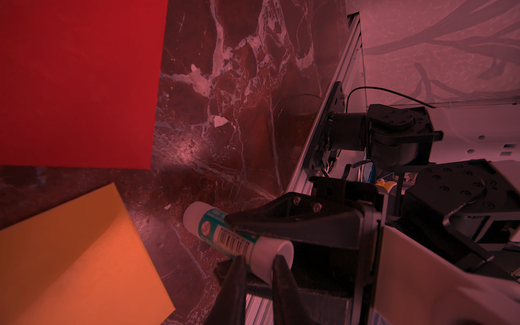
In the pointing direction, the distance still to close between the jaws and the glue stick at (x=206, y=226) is 32 millimetres.
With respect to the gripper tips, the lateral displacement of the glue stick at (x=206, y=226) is 37 millimetres left.
